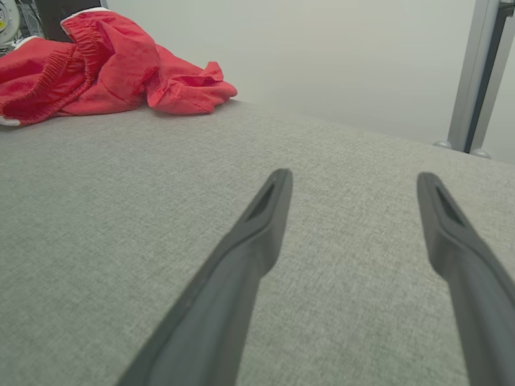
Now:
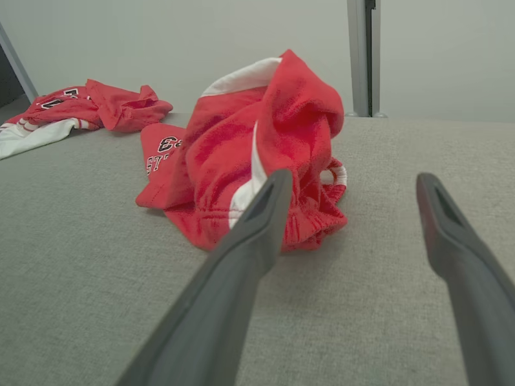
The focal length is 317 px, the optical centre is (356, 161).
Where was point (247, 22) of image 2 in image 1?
[345, 14]
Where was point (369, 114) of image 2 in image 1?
[466, 148]
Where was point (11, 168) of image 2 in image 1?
[23, 130]
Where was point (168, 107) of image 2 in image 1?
[231, 92]
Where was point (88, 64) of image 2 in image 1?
[173, 36]
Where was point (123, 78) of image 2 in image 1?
[202, 56]
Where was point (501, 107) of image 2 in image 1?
out of view
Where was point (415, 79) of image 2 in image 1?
out of view
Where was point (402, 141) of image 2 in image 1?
out of view
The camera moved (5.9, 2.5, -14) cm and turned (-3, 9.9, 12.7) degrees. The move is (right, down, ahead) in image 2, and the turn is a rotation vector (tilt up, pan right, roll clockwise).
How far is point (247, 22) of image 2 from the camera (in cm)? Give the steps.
Match in image 1: (345, 14)
Lens distortion: small
Corrected for the turn = (345, 14) rotated by (3, -9.9, -12.7) degrees = (252, 1)
Shift in y = 1 − 22 = -21 px
Pixels from centre = 1 − 161 = -160 px
Depth = (focal length × move down − pixels from centre × move ahead) ÷ shift = (317 × 2.5 − (-160) × (-14)) ÷ (-21) = (792.5 − 2240) ÷ (-21) = -1447.5 ÷ (-21) = 68.9 cm
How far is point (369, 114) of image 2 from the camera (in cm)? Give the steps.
Match in image 1: (466, 148)
Lens distortion: small
Corrected for the turn = (466, 148) rotated by (3, -9.9, -12.7) degrees = (401, 115)
Shift in x = 401 − 369 = 32 px
Pixels from centre = 401 − 356 = 45 px
Depth = (focal length × move right − pixels from centre × move ahead) ÷ shift = (317 × 5.9 − 45 × (-14)) ÷ 32 = (1870.3 − (-630)) ÷ 32 = 2500.3 ÷ 32 = 78.1 cm
